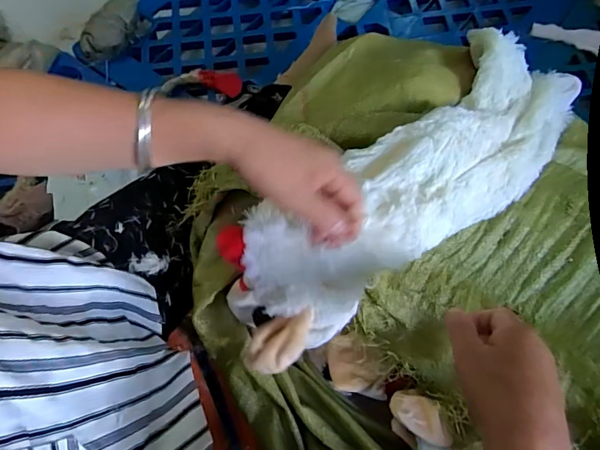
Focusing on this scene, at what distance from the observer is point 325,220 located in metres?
0.36

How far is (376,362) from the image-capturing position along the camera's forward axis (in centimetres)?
52.0

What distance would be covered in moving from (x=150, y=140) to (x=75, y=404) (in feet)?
0.69

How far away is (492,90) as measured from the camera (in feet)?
1.77

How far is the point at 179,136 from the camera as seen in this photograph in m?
0.34

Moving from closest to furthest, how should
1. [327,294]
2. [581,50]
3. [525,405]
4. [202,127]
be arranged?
[525,405] < [202,127] < [327,294] < [581,50]

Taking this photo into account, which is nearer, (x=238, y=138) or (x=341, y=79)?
(x=238, y=138)

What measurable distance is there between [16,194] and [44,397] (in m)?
0.84

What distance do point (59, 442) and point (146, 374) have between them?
0.457 ft

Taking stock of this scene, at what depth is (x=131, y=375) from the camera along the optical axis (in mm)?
408

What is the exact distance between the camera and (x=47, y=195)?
0.96 metres

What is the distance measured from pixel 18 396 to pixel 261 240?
9.01 inches

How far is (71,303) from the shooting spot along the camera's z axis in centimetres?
41.2

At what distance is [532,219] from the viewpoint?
20.81 inches

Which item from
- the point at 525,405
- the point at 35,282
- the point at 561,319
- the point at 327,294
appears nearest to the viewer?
the point at 525,405

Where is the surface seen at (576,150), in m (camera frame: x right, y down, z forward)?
(0.386, -0.104, 0.610)

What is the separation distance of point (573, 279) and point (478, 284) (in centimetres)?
10.5

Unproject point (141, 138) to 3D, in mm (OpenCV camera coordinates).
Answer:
(-126, -69, 347)

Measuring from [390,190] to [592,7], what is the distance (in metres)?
1.24

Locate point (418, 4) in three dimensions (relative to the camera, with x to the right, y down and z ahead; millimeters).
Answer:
(339, -631, 1246)

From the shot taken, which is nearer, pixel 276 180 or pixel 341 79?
pixel 276 180

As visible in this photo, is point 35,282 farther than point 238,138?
Yes

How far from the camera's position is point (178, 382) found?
0.47m
